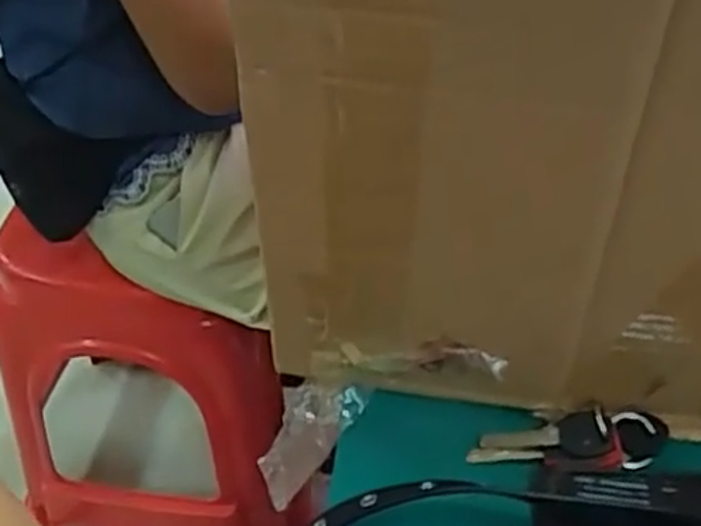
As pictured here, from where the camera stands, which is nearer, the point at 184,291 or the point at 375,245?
the point at 375,245

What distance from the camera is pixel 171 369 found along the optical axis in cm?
95.6

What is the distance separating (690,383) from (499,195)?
0.570 feet

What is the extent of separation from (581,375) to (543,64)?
0.640 ft

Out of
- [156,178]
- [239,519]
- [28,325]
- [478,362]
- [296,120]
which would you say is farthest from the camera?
[239,519]

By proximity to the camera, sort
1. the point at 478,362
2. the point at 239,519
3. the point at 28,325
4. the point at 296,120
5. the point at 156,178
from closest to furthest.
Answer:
the point at 296,120 → the point at 478,362 → the point at 156,178 → the point at 28,325 → the point at 239,519

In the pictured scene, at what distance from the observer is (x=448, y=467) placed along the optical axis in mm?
476

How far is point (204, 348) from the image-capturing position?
3.094 ft

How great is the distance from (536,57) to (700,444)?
26.3cm

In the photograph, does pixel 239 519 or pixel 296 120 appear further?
pixel 239 519

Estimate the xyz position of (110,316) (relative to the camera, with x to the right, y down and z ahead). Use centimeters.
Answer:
(-25.1, 5.5, 91.0)

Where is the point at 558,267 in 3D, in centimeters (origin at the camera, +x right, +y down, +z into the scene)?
(9.8, 0.2, 40.1)

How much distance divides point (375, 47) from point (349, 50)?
1.1 cm

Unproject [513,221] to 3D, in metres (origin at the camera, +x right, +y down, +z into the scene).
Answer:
(0.073, -0.019, 0.381)

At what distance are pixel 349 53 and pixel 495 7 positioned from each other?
6.0 centimetres

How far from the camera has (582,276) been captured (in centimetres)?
40.3

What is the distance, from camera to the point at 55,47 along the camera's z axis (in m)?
0.687

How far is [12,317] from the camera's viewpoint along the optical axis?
0.933m

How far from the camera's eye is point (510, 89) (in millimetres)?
340

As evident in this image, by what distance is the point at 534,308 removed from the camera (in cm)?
42.6

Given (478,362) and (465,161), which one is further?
(478,362)

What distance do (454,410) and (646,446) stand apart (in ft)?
0.350

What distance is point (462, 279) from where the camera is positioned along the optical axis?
0.417 metres
